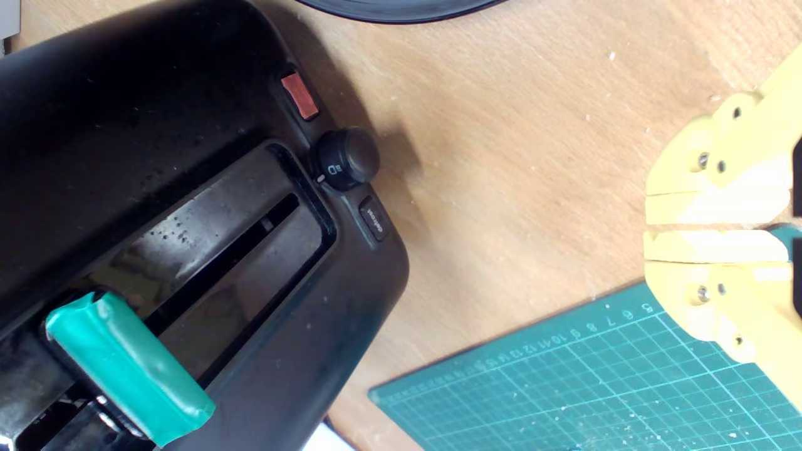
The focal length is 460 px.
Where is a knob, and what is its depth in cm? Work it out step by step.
Location: (346, 146)
Edges: (320, 167), (377, 148)
Size in pixels = √((377 − 320)² + (167 − 148)²) = 60 px
Actual size ≈ 3.7 cm
Distance = focal length × actual size ÷ size in pixels = 460 × 3.7 ÷ 60 = 28.4 cm
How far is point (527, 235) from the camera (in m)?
0.327
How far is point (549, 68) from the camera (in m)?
0.258
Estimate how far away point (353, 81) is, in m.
0.323
